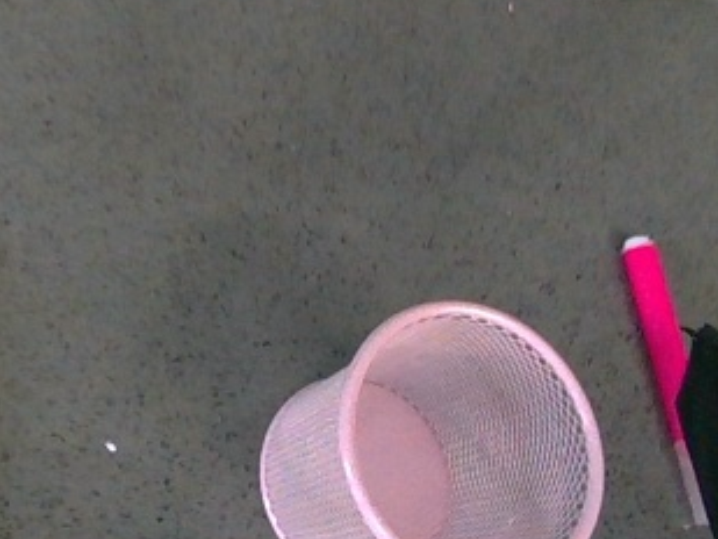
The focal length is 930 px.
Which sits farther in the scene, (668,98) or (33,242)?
(668,98)

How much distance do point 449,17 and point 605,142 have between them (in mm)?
97

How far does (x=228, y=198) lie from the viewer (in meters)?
0.383

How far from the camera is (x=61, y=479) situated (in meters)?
0.324

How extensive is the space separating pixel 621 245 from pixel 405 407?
5.95 inches

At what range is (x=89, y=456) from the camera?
1.084ft

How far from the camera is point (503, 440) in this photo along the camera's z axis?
32.7 centimetres

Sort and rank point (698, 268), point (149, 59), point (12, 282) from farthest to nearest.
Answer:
point (698, 268) > point (149, 59) > point (12, 282)

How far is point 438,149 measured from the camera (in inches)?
16.99

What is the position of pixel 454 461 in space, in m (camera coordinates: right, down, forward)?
(0.033, 0.069, 0.354)

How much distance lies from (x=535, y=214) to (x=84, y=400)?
0.722 feet

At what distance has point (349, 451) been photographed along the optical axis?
0.897 ft

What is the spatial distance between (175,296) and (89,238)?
0.134 ft

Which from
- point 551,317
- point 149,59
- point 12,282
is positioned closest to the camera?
point 12,282

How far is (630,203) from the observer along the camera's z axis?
463mm

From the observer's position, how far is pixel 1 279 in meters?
0.337

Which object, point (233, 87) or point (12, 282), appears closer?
point (12, 282)

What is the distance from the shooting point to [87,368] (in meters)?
0.339

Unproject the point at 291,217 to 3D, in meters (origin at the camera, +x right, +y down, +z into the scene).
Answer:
(-0.029, -0.022, 0.391)

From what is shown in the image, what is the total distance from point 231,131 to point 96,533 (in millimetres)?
171

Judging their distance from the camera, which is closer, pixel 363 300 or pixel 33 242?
pixel 33 242

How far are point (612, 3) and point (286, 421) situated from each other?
30.2 cm

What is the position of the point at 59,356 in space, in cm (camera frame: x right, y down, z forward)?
(-11.1, 3.3, 33.7)
